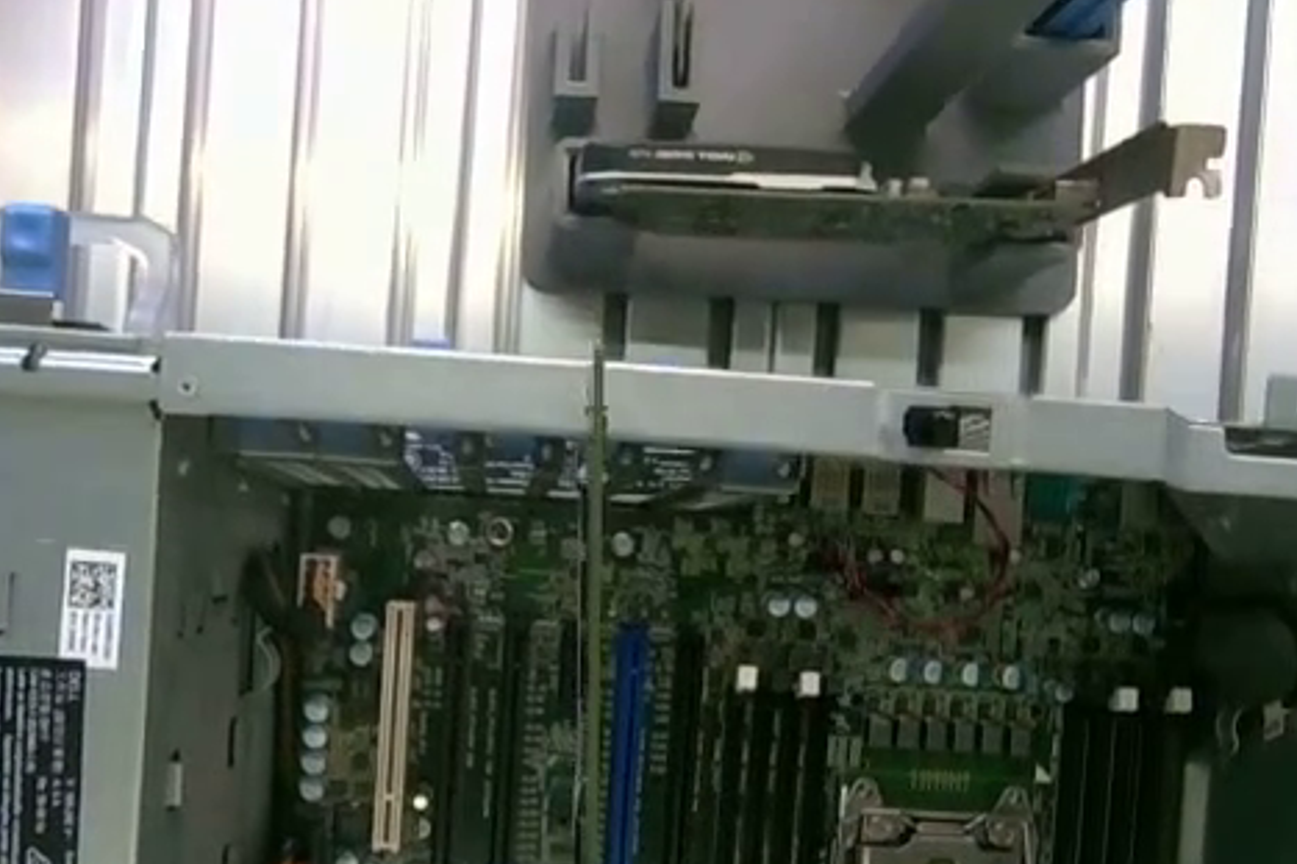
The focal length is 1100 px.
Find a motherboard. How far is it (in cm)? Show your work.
Position in the image: (831, 693)
Edges: (296, 741), (1065, 767)
Apparent span = sqrt((1065 - 296)^2 + (767 - 741)^2) = 769 px
Real span: about 27.7 cm
Depth = focal length * real span / apparent span = 1100 * 27.7 / 769 = 39.6 cm
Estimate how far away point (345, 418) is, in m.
0.236
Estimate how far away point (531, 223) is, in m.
0.401
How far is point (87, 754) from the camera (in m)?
0.240
